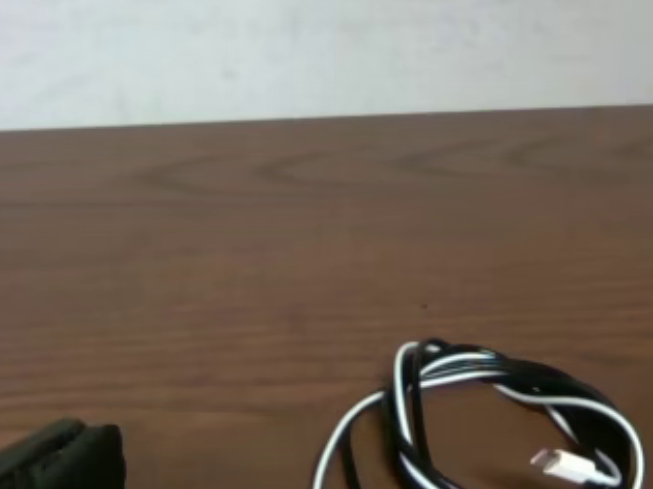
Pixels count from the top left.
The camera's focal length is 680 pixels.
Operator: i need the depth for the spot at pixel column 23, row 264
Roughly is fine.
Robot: 17 inches.
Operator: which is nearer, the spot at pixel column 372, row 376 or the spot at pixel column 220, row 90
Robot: The spot at pixel column 372, row 376 is the nearer one.
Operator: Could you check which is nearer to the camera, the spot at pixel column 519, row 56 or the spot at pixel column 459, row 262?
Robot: It's the spot at pixel column 459, row 262.
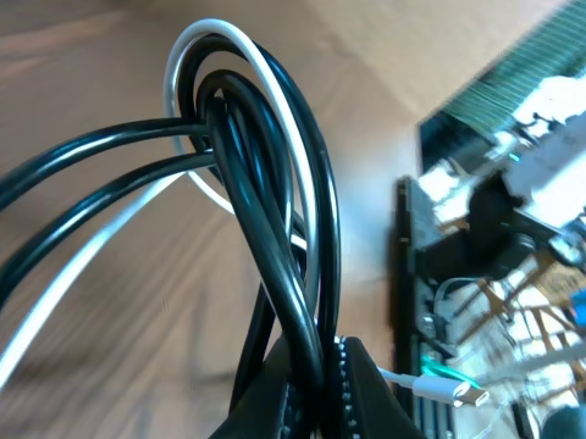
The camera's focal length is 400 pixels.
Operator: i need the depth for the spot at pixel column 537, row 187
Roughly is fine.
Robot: 13 inches.
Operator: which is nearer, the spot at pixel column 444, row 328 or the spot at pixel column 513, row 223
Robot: The spot at pixel column 513, row 223 is the nearer one.
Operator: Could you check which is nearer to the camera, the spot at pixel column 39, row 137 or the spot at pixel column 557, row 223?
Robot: It's the spot at pixel column 39, row 137.
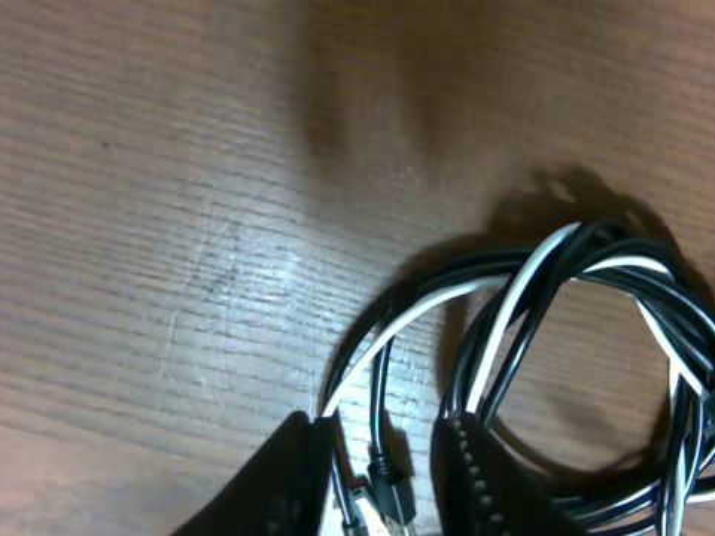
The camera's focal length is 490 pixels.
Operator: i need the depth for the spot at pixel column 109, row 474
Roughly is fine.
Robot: 7 inches.
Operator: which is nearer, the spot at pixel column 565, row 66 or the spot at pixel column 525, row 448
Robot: The spot at pixel column 565, row 66 is the nearer one.
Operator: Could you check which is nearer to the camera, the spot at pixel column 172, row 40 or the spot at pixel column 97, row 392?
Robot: It's the spot at pixel column 172, row 40.
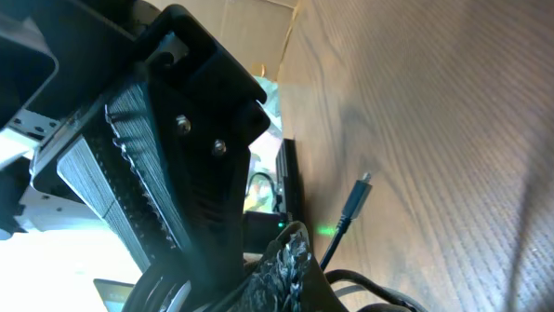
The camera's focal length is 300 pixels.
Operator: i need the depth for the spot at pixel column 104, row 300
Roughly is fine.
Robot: 59 inches.
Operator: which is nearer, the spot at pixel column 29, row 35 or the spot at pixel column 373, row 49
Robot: The spot at pixel column 29, row 35 is the nearer one.
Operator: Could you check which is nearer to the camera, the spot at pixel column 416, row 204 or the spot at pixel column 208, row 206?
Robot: It's the spot at pixel column 208, row 206.
